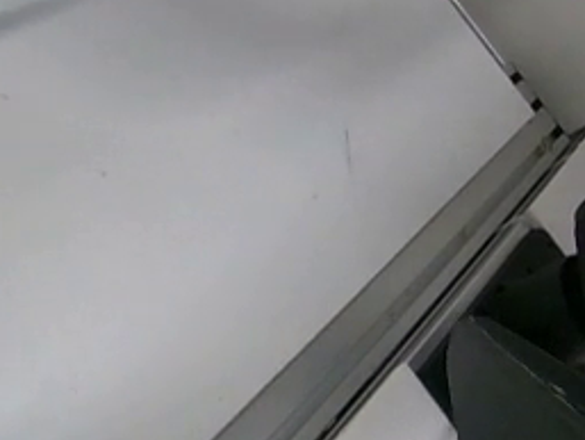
Please tell me the depth of the surface at (x=276, y=361) as seen from the camera. No need to be exact.

47 cm

Please tell me the depth of the surface at (x=94, y=329) as seen from the camera. No need to be exact.

41 cm

Please tell me the depth of the surface at (x=567, y=329) as seen from the camera. No need to be exact.

53 cm

Please tell me the depth of the surface at (x=287, y=90) as seen from the camera. No need to be exact.

57 cm

Please tell me the depth of the surface at (x=269, y=208) as seen from the camera. No need to be exact.

51 cm

